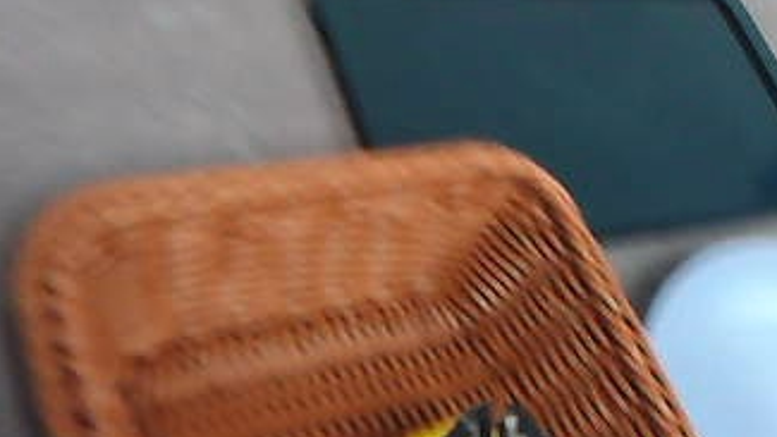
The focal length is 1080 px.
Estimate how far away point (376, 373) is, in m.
0.395
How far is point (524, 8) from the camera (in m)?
0.557
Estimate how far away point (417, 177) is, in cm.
38.6
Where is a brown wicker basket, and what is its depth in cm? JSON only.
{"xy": [242, 330], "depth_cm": 38.1}
